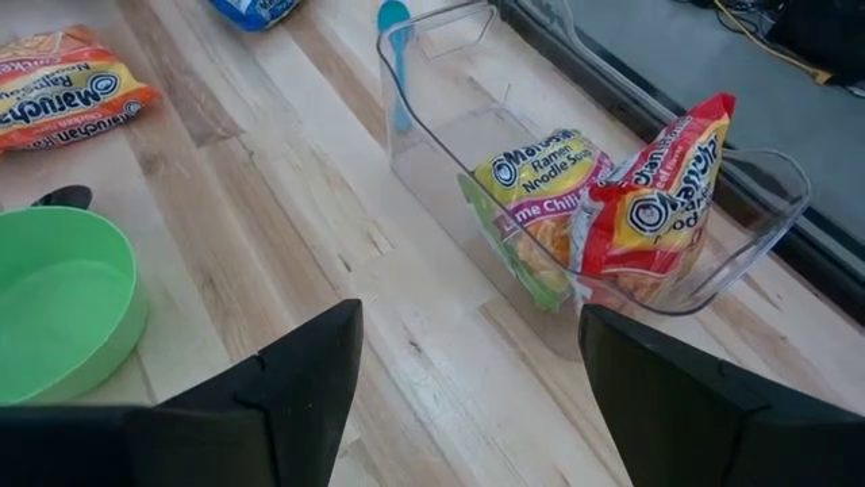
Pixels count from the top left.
fingertips—the packet at (73,94) distance, in inches? No need to be exact. Say it as you would aloud.
Answer: Fifteen inches
